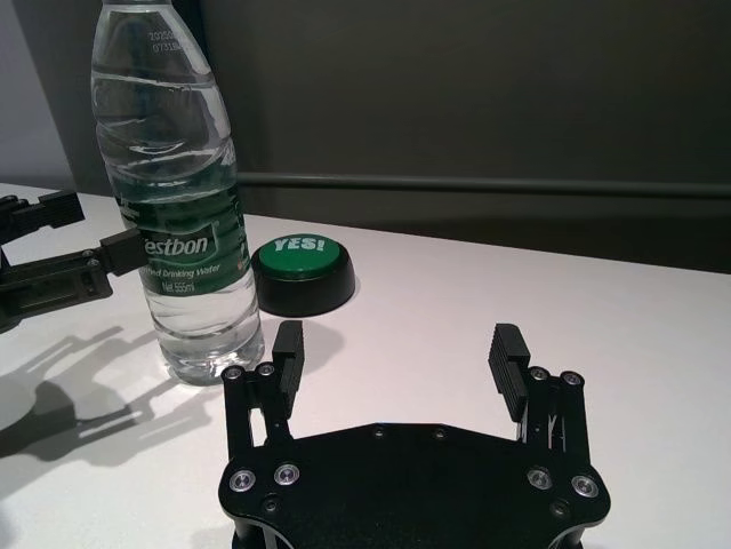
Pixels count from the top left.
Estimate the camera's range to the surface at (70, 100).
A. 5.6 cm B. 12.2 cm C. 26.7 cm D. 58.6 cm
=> D
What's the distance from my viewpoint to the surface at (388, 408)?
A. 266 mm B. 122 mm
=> A
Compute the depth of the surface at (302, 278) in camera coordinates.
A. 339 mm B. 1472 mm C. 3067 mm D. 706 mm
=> A
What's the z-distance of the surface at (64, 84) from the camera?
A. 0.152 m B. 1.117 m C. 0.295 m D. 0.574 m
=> D
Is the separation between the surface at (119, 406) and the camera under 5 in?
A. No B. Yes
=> A
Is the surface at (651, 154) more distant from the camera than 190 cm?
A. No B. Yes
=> A
